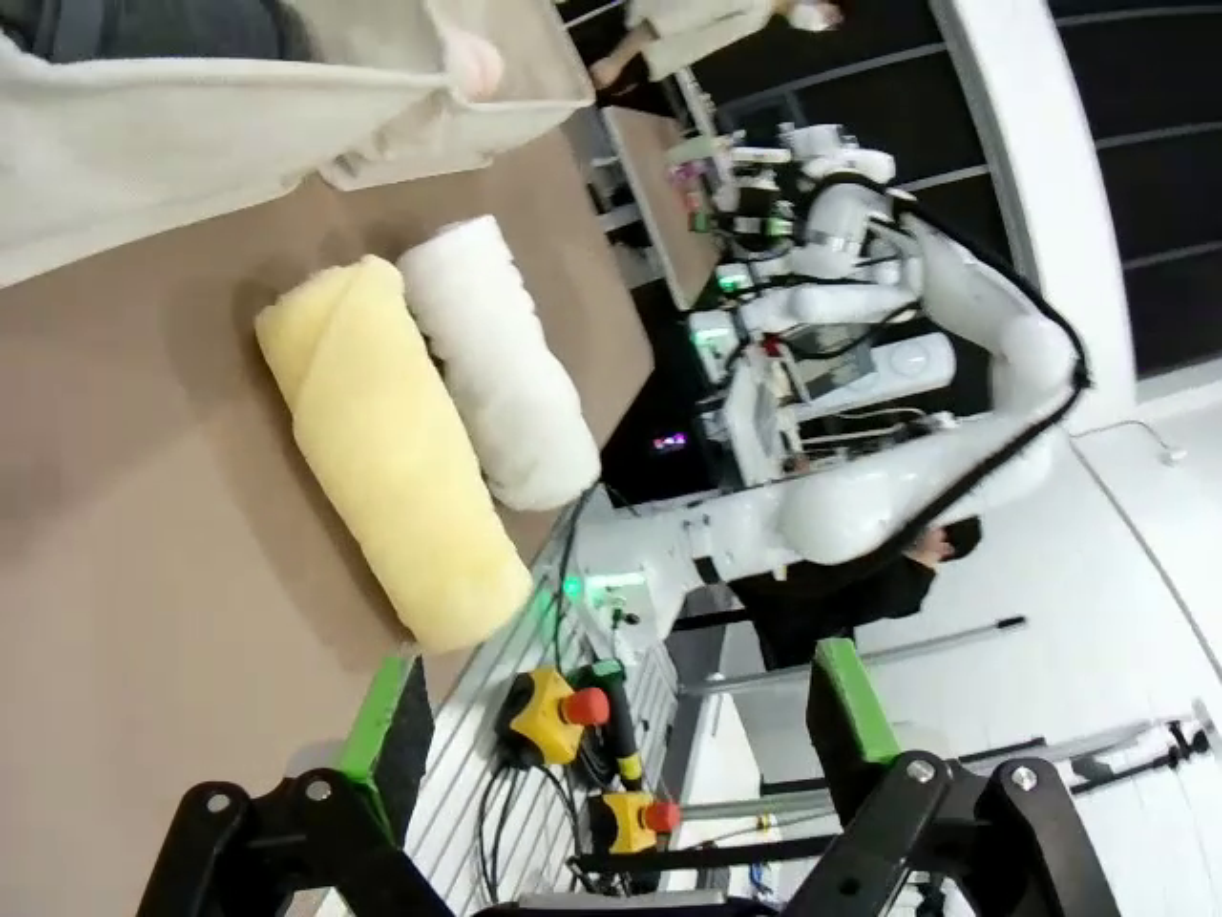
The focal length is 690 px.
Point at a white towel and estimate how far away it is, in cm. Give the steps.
Location: (499, 365)
Edges: (442, 230), (562, 505)
Size in the image = sqrt((562 - 442)^2 + (505 - 230)^2) = 300 px
Actual size: about 21.2 cm
Distance from the camera = focal length * actual size / size in the image = 690 * 21.2 / 300 = 48.8 cm
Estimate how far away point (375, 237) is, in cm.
45.5
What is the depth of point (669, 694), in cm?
111.5
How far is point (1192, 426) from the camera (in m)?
3.297
